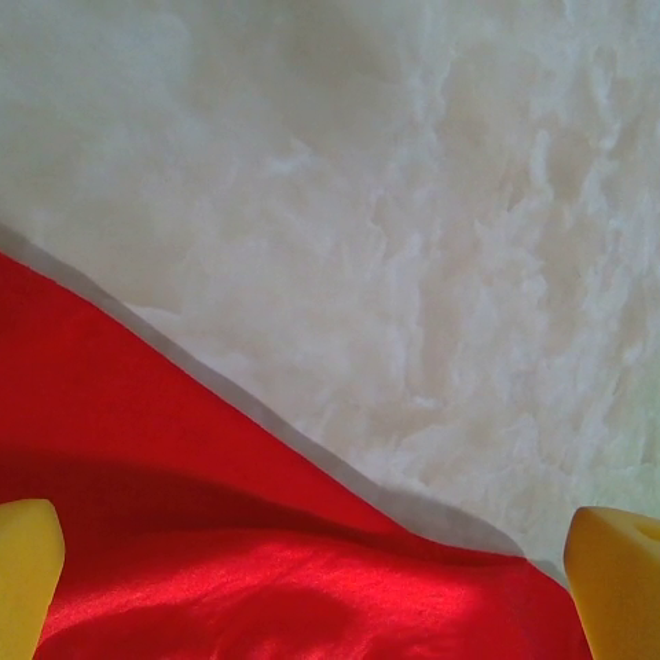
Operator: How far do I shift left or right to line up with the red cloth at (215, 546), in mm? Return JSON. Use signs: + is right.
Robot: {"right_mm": -30}
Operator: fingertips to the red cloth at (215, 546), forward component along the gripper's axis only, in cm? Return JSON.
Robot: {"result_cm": 5.3}
